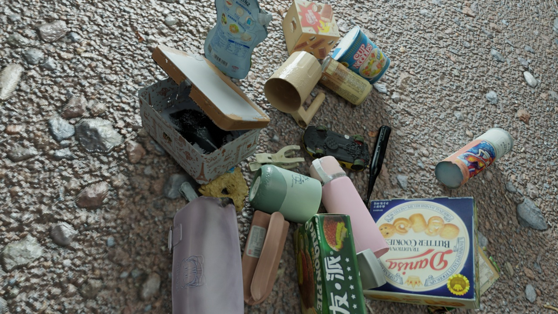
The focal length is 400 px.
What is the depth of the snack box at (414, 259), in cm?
69.6
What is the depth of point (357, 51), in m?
0.86
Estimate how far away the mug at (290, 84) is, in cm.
81.2
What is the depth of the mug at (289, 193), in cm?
70.0
